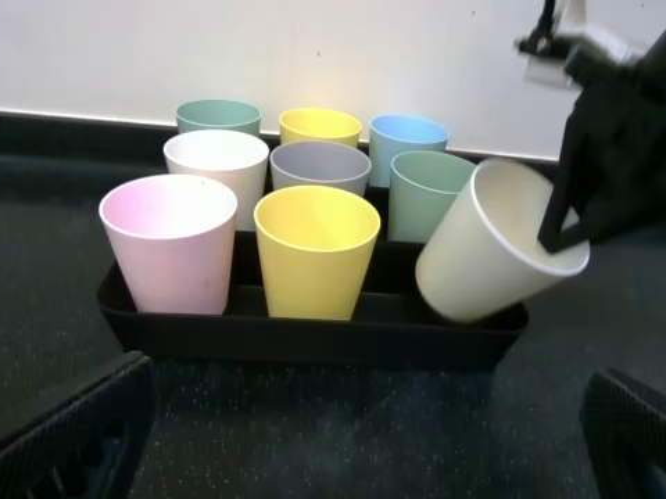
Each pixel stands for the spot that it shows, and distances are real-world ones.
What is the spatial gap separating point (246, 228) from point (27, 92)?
1.009 ft

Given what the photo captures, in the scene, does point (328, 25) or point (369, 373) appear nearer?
point (369, 373)

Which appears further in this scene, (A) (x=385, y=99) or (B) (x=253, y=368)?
(A) (x=385, y=99)

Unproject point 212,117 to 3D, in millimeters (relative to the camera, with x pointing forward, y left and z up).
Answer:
(428, 113, 125)

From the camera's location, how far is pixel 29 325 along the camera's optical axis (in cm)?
29.6

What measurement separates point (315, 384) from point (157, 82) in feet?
1.189

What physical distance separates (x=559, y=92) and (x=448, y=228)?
12.35 inches

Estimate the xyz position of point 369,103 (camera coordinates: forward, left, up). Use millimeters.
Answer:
(483, -40, 158)

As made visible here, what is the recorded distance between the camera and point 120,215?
0.272m

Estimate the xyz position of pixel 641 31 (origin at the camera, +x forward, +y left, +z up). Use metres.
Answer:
(0.425, -0.302, 0.213)

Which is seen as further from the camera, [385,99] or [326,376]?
[385,99]

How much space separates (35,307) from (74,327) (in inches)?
1.46

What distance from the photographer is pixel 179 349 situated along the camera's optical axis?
0.912ft

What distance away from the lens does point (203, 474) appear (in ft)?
0.743

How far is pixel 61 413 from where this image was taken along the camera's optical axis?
0.077 metres

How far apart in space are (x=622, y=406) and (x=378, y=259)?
0.267 meters

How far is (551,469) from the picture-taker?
0.811 feet

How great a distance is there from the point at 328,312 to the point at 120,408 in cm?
19.3

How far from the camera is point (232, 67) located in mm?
463

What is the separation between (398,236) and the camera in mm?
369

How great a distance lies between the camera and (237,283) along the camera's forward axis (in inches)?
13.64
